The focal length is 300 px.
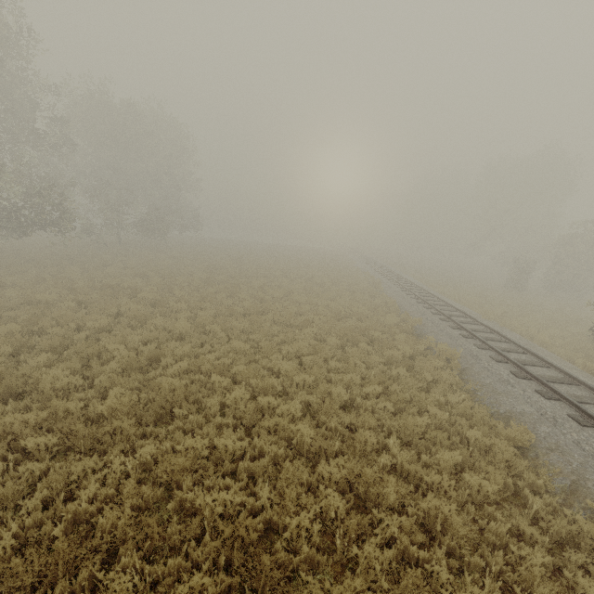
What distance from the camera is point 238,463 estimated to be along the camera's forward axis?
6215mm

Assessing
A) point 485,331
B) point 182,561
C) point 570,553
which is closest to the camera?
point 182,561

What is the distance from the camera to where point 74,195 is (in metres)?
25.4

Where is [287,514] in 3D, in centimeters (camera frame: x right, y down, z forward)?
(-16, 364, 497)

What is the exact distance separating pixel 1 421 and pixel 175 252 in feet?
88.2

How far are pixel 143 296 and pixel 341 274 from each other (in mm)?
18958

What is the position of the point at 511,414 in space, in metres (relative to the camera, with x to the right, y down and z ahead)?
(5.93, 3.24, 8.20)

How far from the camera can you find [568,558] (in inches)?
197

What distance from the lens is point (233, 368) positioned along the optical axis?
31.9 ft

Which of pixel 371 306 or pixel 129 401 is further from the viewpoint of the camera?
pixel 371 306

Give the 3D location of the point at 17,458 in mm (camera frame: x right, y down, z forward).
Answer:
(-5315, 3076, 5641)

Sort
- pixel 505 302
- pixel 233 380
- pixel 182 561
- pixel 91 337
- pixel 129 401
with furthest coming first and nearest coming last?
1. pixel 505 302
2. pixel 91 337
3. pixel 233 380
4. pixel 129 401
5. pixel 182 561

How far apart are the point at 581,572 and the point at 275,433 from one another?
541cm

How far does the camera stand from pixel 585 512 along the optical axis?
557 cm

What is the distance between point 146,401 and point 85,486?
2.70 m

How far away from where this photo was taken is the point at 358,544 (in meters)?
4.52

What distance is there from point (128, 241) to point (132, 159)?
9.48 metres

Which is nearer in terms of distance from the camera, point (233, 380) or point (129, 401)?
point (129, 401)

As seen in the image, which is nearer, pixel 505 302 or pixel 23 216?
pixel 23 216

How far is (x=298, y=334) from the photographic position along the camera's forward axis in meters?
12.8

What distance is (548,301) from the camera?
26750mm
